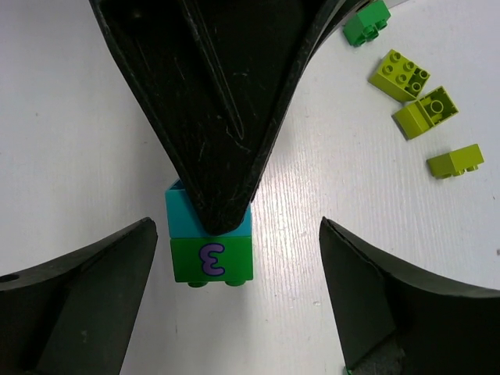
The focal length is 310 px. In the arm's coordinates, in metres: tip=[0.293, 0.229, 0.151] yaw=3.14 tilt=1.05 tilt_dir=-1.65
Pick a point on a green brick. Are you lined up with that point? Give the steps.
Green brick: pixel (201, 261)
Spot straight below the gripper: (237, 226)
Offset right in the image ≈ -0.016 m
Offset up in the image ≈ -0.015 m
Image right, in the arm's axes = (cos(yaw), sin(yaw)) = (cos(3.14), sin(3.14)) = (-1.000, 0.002)
Image up, in the arm's axes = (-sin(yaw), cos(yaw)) = (-0.002, -1.000)
Move = offset right · image right + offset up · image up = -0.016 · (-1.000, 0.002) + (-0.015) · (-0.002, -1.000) = (0.016, 0.015) m
Target = tip + move = (0.293, 0.229) + (0.016, 0.015) = (0.309, 0.244) m
Distance to move = √(0.016² + 0.015²) = 0.022 m
Lined up (within 0.02 m)? 0.022 ≥ 0.02, so no
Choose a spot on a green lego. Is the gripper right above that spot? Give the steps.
Green lego: pixel (398, 77)
Spot straight below the gripper: (237, 226)
Offset right in the image ≈ 0.165 m
Offset up in the image ≈ 0.149 m
Image right, in the arm's axes = (cos(yaw), sin(yaw)) = (cos(3.14), sin(3.14)) = (-1.000, 0.002)
Image up, in the arm's axes = (-sin(yaw), cos(yaw)) = (-0.002, -1.000)
Move = offset right · image right + offset up · image up = 0.165 · (-1.000, 0.002) + 0.149 · (-0.002, -1.000) = (-0.165, -0.149) m
Target = tip + move = (0.293, 0.229) + (-0.165, -0.149) = (0.128, 0.080) m
Distance to move = √((-0.165)² + (-0.149)²) = 0.222 m
Lined up (within 0.02 m)? 0.222 ≥ 0.02, so no
